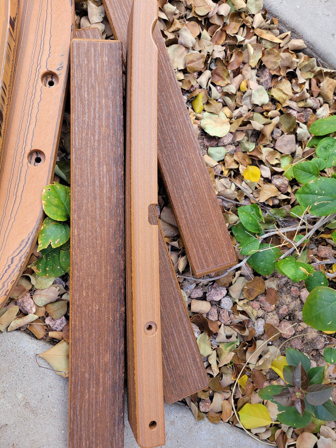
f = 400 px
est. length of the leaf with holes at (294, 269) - 6.7 centimetres
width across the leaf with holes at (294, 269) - 3.7 centimetres
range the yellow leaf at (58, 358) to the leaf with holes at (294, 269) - 46.1 centimetres
